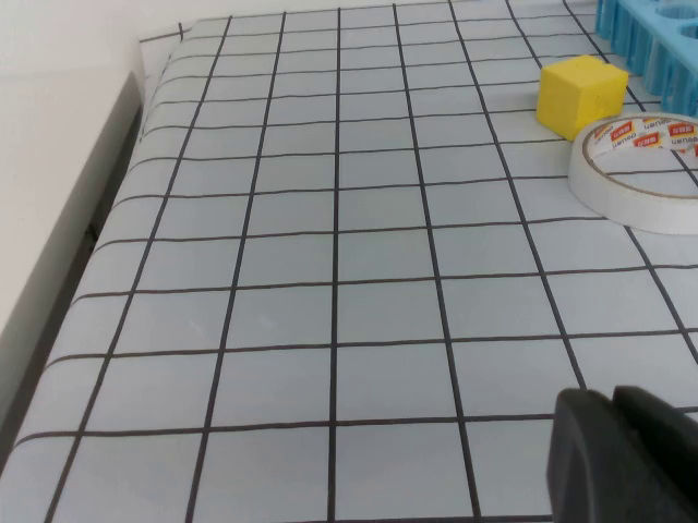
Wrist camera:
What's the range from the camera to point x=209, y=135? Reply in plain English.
Point x=209, y=135 is at a depth of 46.1 centimetres.
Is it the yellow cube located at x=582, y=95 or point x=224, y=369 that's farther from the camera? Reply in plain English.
Of the two, the yellow cube located at x=582, y=95 and point x=224, y=369, the farther is the yellow cube located at x=582, y=95.
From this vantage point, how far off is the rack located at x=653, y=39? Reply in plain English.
Measured from the camera, the rack located at x=653, y=39 is 43.6 centimetres away.
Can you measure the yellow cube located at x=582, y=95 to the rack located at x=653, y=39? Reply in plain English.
The yellow cube located at x=582, y=95 and the rack located at x=653, y=39 sit about 8.1 centimetres from each other.
